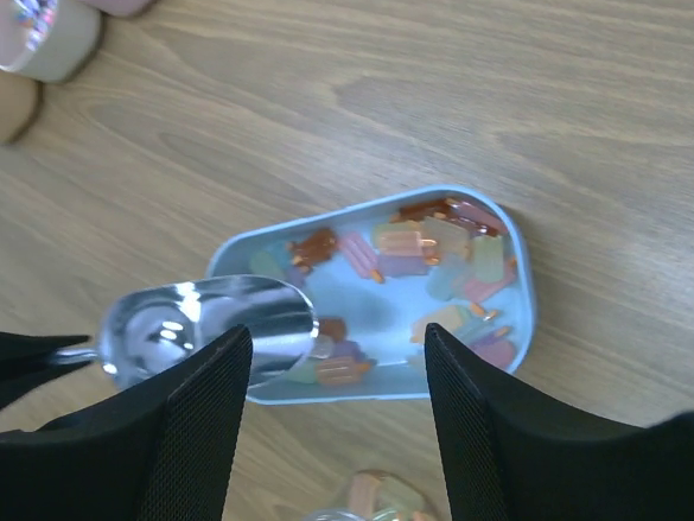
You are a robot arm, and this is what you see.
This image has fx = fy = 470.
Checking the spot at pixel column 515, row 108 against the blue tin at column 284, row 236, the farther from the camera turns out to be the blue tin at column 284, row 236.
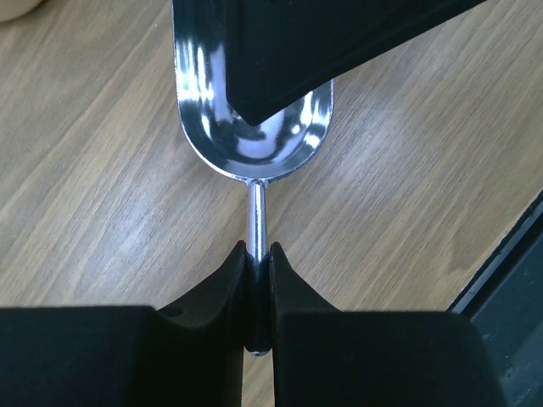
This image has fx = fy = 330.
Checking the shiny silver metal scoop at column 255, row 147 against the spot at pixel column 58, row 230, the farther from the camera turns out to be the spot at pixel column 58, row 230.
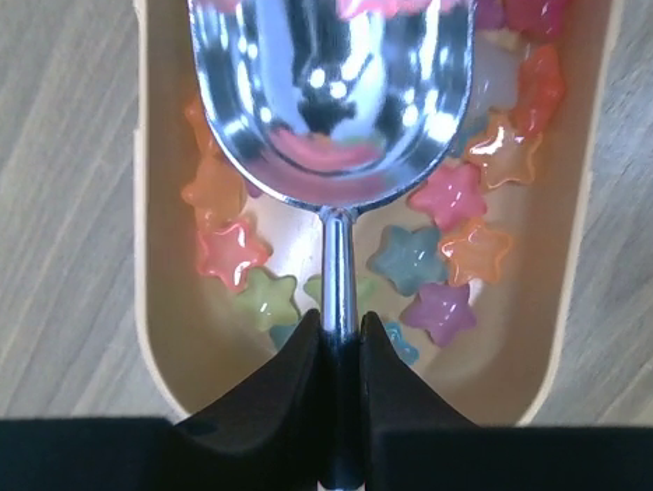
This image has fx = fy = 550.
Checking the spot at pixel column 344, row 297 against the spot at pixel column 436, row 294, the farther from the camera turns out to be the spot at pixel column 436, row 294.
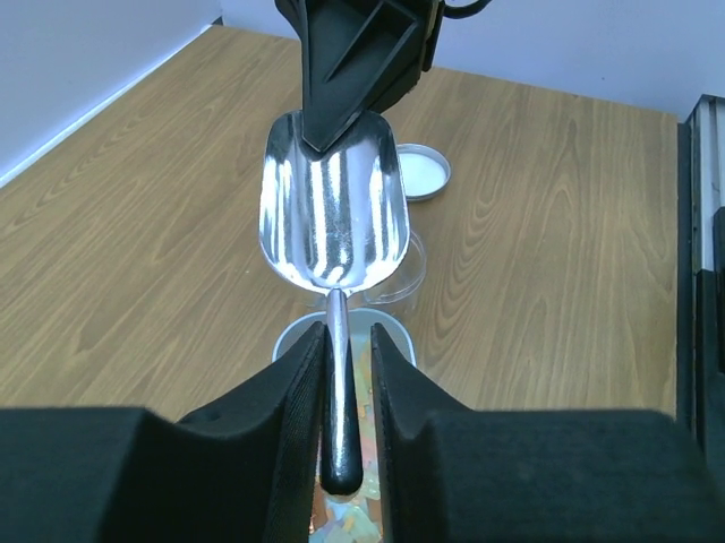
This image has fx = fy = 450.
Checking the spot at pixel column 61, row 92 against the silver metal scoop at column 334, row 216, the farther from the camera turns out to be the spot at pixel column 61, row 92.
